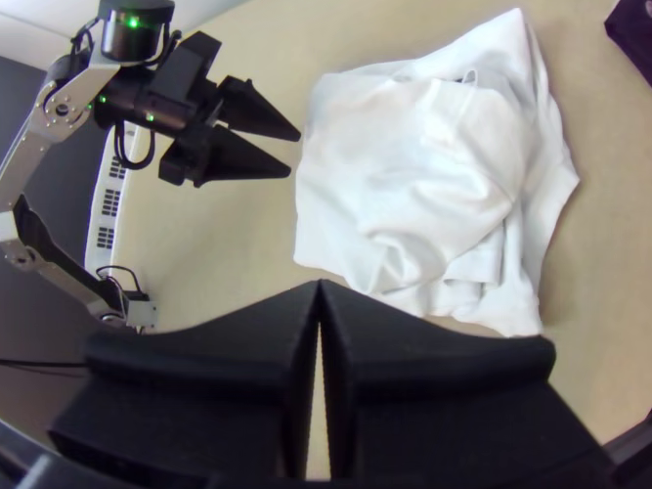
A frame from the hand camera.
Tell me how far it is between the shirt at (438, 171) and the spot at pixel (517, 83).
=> 0.110 m
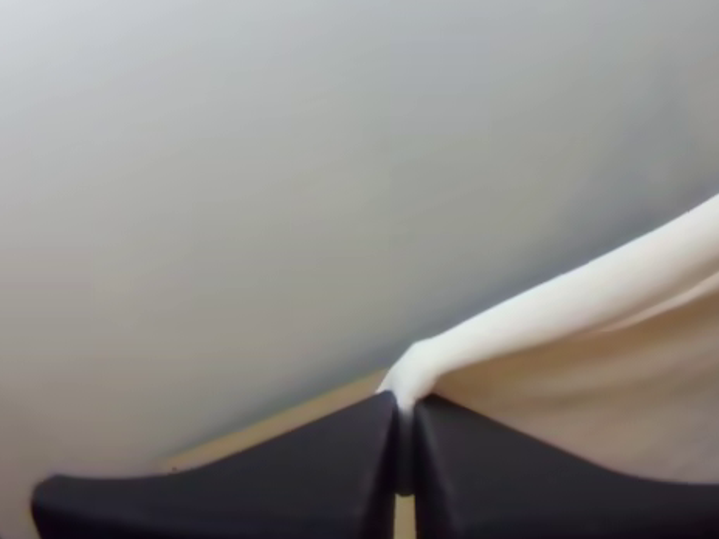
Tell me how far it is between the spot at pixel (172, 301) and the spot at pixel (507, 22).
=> 0.579 m
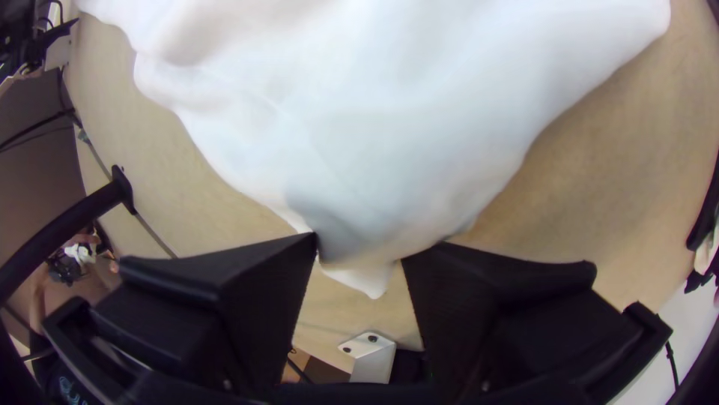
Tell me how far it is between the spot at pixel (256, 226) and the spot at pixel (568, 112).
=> 0.187 m
